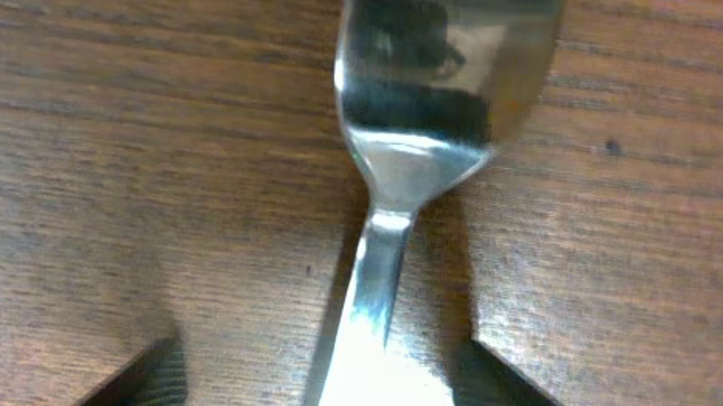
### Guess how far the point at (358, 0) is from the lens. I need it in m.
I'd estimate 0.061 meters.

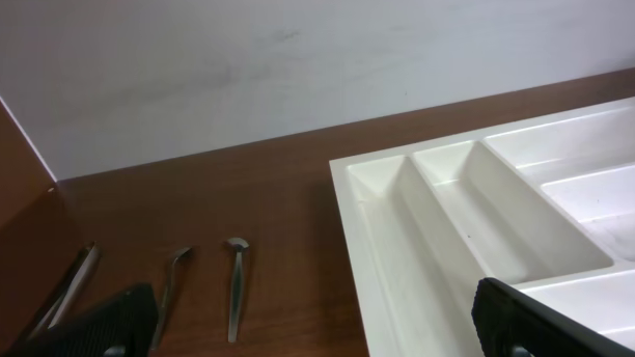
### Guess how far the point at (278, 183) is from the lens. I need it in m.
I'd estimate 0.490 meters.

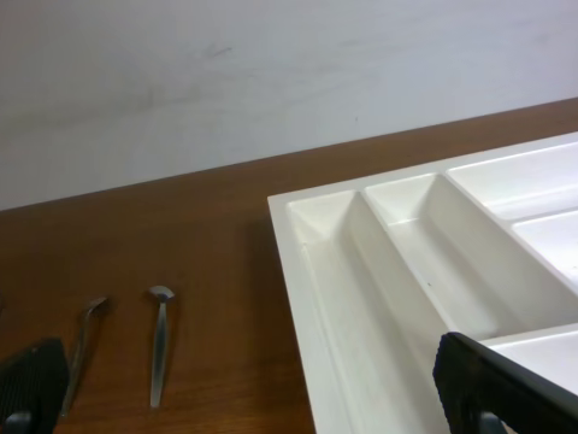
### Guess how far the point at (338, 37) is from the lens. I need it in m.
I'd estimate 0.549 meters.

